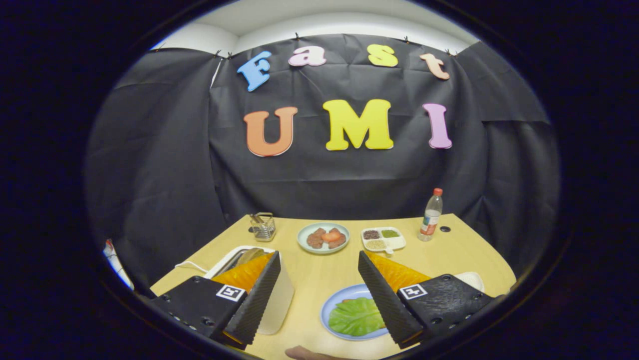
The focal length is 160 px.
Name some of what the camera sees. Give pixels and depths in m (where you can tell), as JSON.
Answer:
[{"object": "desk", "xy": [320, 272], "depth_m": 0.398}, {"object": "green leaf", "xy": [356, 317]}, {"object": "white tray", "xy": [474, 280]}, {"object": "white divided dish", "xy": [383, 239], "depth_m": 0.538}, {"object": "white toaster", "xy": [279, 295], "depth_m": 0.225}, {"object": "small wire basket", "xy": [263, 227]}]

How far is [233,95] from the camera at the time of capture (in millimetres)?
754

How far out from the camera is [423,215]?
2.667 ft

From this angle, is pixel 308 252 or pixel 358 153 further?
pixel 358 153

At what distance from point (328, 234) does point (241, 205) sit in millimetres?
603

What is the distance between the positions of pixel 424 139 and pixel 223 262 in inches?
38.84

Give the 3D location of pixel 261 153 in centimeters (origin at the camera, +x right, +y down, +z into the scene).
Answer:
(-34.1, -19.0, 82.1)

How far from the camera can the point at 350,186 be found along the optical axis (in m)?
0.816

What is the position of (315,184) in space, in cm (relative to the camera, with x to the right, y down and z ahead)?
(-4.6, 0.4, 83.1)

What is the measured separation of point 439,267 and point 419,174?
0.585 metres

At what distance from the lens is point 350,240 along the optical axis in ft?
1.894

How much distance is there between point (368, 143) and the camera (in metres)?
0.774

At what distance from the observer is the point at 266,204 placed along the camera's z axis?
865mm

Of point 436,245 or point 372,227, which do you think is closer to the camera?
point 436,245

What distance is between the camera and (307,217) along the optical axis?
2.855 ft

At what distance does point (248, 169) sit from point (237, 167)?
76 mm

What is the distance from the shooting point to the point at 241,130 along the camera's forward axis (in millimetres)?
808

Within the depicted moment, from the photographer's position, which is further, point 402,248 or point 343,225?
point 343,225
